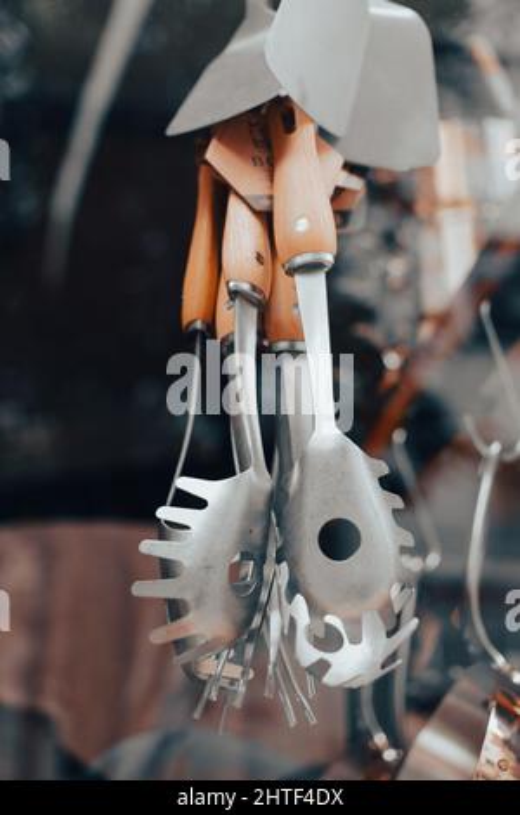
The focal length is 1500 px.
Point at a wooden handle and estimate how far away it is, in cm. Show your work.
Position in the image: (299, 188)
Edges: (286, 101), (302, 269)
Span in pixels = sqrt((302 - 286)^2 + (269 - 101)^2) = 169 px
True span ≈ 10.0 cm
Distance from the camera = focal length * true span / span in pixels = 1500 * 10.0 / 169 = 88.8 cm
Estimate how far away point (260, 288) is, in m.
0.899
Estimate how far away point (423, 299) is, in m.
1.154
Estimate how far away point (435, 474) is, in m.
1.148
